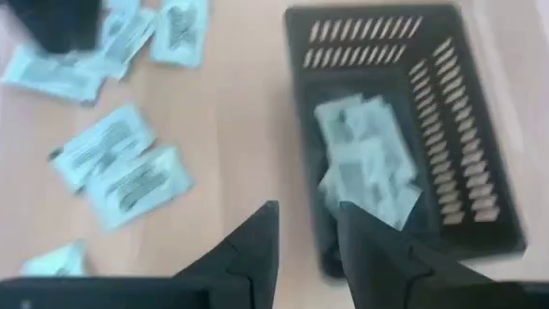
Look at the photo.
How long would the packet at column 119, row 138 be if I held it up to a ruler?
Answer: around 6.3 cm
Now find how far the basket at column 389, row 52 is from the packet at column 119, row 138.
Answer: around 20.0 cm
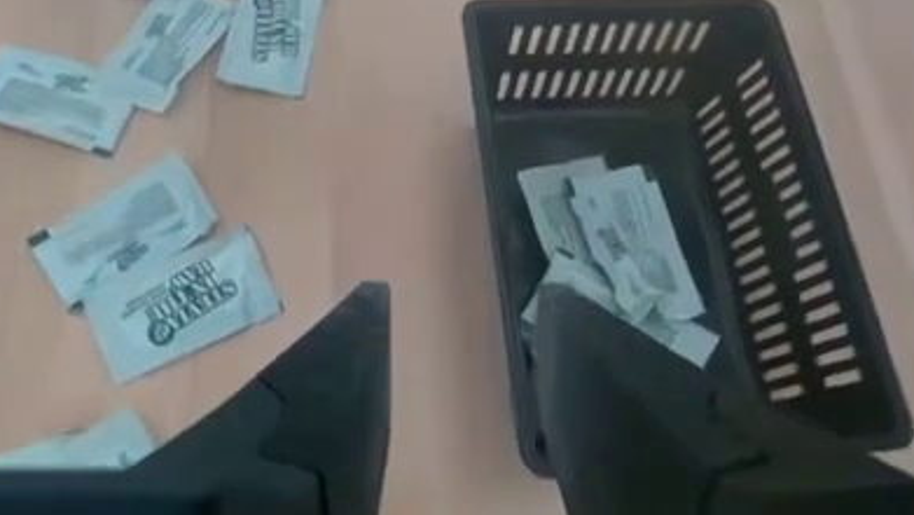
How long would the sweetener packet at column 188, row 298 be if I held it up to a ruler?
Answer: around 6.2 cm
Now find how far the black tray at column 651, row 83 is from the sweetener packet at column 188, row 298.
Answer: around 19.6 cm
